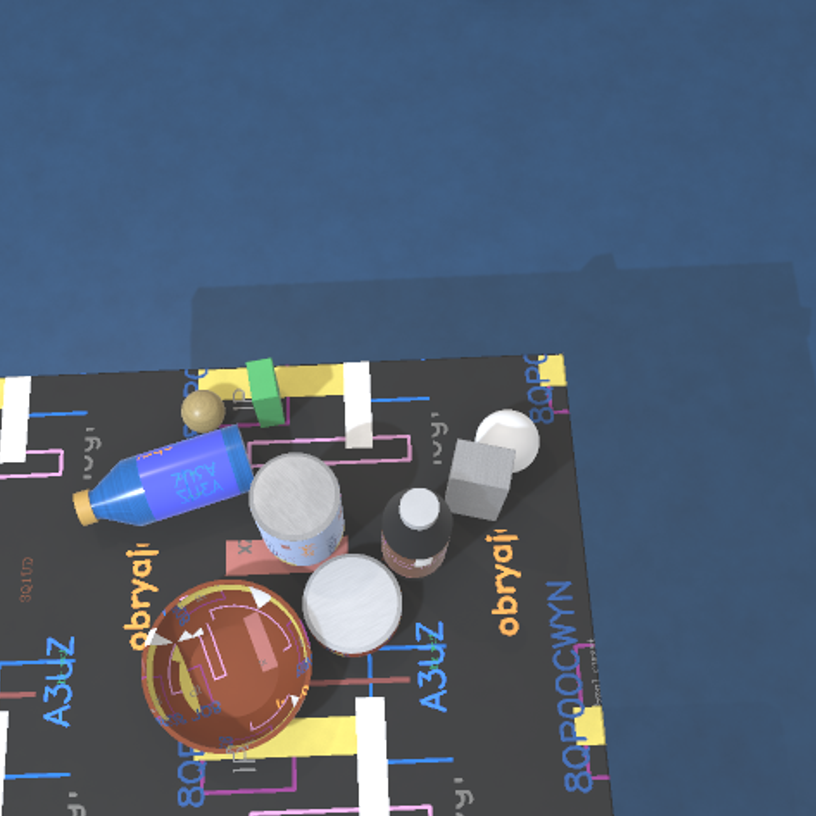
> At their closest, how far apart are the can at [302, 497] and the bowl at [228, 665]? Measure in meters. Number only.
0.03
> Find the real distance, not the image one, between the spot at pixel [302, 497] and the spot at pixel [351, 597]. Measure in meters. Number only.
0.11
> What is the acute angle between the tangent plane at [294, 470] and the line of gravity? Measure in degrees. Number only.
90
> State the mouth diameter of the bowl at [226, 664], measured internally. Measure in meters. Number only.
0.13
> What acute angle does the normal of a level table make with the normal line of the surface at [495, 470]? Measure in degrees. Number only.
0
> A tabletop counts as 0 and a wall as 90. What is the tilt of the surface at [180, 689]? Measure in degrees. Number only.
47
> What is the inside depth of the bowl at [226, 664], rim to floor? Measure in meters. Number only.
0.05
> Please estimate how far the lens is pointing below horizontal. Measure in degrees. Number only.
70
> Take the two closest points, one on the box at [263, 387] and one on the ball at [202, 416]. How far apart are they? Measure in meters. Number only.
0.03
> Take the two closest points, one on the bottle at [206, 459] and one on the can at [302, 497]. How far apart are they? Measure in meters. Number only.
0.01
